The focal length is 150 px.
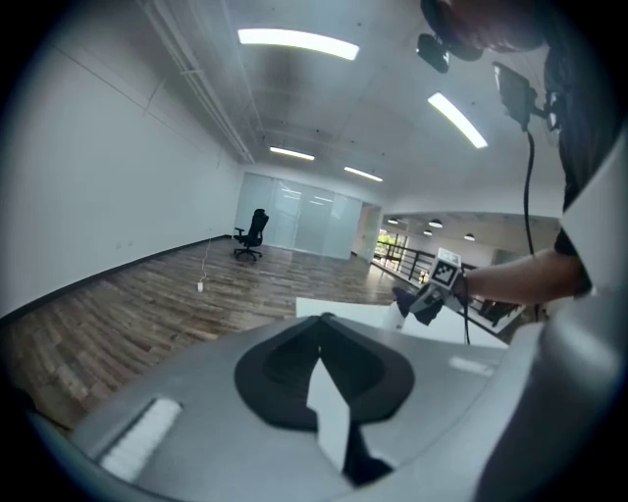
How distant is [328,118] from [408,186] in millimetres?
3198

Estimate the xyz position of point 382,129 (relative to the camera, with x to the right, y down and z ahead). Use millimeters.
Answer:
(1579, -2707, 2786)

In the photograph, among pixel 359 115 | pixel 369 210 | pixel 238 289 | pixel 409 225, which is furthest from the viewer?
pixel 369 210

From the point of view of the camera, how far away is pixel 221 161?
10.099 feet

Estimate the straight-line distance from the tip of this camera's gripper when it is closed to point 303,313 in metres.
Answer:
0.39

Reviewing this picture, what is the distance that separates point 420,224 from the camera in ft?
15.75

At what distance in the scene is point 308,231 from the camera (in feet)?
16.03

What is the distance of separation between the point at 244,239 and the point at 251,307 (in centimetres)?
173.5

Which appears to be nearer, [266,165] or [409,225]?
[266,165]

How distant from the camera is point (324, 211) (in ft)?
15.99

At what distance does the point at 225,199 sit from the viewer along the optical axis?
12.394 feet

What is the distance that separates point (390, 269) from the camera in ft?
15.22

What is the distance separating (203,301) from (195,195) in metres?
2.39

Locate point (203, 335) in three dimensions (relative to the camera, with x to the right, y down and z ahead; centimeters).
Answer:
(-92.0, 75.4, 94.8)

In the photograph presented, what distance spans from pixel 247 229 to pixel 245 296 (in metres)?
3.35

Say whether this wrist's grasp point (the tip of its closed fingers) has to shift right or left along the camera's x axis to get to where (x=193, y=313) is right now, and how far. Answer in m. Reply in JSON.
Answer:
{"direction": "left", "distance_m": 1.174}

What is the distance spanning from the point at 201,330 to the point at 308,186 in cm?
459.6

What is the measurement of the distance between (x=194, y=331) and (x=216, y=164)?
358.4cm

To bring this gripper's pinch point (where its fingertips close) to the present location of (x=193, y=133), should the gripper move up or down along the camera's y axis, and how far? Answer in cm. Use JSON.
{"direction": "up", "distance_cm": 205.6}

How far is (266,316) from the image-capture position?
1.44 m

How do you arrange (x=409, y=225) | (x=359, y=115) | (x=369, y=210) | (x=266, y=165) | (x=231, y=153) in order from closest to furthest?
(x=359, y=115) → (x=231, y=153) → (x=266, y=165) → (x=409, y=225) → (x=369, y=210)

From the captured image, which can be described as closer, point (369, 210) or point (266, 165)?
point (266, 165)

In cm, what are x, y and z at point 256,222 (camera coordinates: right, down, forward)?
(-116.2, -46.4, 284.2)

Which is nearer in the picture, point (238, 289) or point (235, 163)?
point (238, 289)

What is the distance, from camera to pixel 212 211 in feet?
10.78

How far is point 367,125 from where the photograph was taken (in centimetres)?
280.5

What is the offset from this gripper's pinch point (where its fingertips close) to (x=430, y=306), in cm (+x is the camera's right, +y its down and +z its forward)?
(31.0, 11.6, 22.2)
